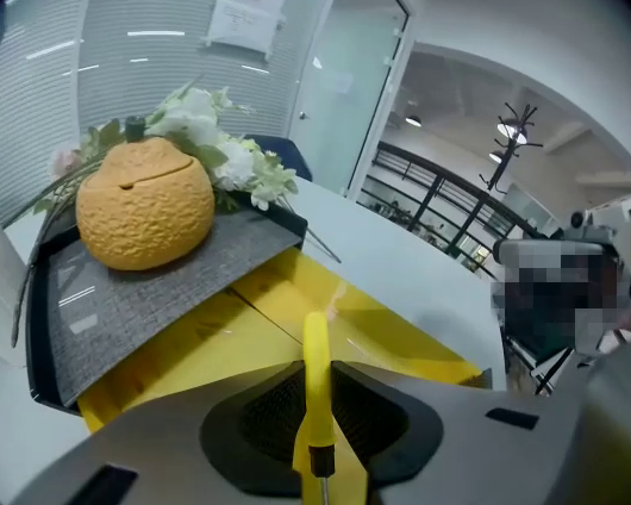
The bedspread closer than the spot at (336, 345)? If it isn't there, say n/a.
n/a
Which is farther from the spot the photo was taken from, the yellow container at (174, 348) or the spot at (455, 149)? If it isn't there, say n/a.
spot at (455, 149)
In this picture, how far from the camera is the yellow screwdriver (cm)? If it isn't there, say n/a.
11.4
